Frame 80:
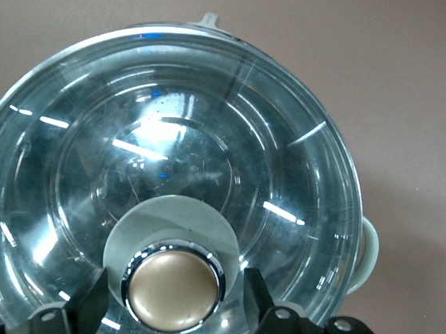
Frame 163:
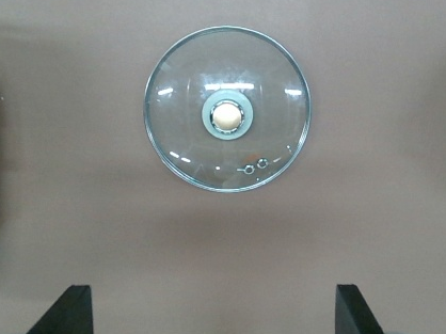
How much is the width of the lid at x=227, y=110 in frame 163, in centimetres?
About 23.7 centimetres.
